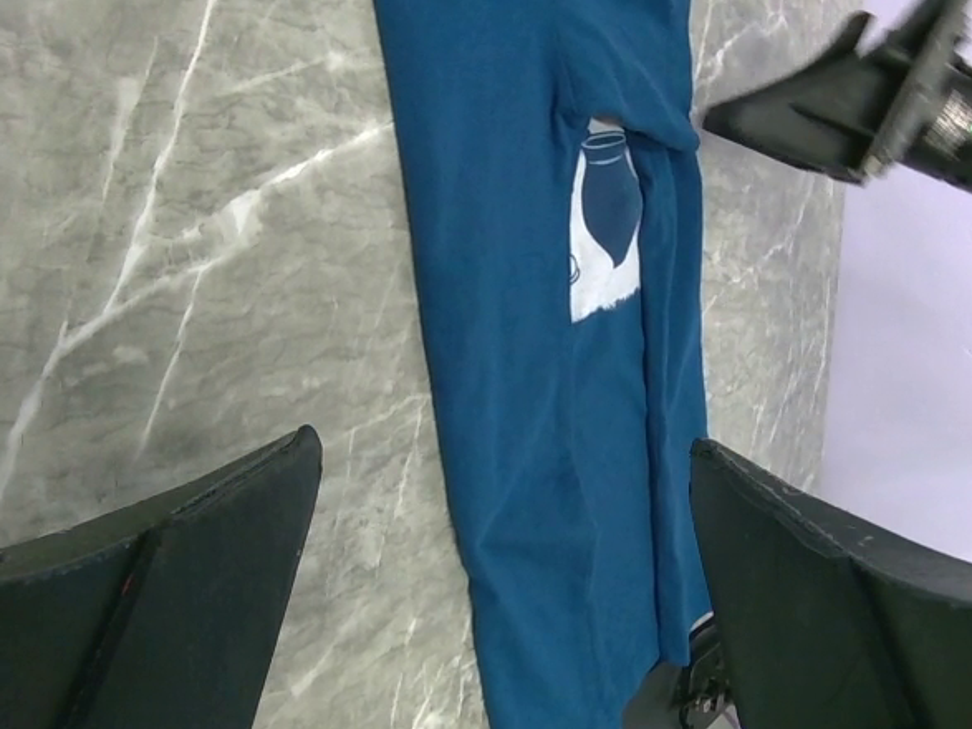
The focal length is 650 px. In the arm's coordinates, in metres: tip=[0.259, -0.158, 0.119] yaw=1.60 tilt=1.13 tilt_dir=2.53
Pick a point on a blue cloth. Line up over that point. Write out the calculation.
Blue cloth: pixel (542, 82)
Going straight down, the gripper lands at: (257, 408)
Error right in the image: about 0.122 m
Error up in the image: about 0.136 m
Image right, in the arm's axes = (cos(yaw), sin(yaw)) = (cos(1.60), sin(1.60)) = (-0.029, 1.000)
Image up, in the arm's axes = (-sin(yaw), cos(yaw)) = (-1.000, -0.029)
Move = error right * image right + error up * image up = 0.122 * (-0.029, 1.000) + 0.136 * (-1.000, -0.029) = (-0.140, 0.118) m
Target = tip + move = (0.259, -0.158) + (-0.140, 0.118) = (0.119, -0.040) m
Distance to move = sqrt((-0.140)^2 + 0.118^2) = 0.183 m
Lined up already (within 0.02 m)? 0.183 >= 0.02, so no
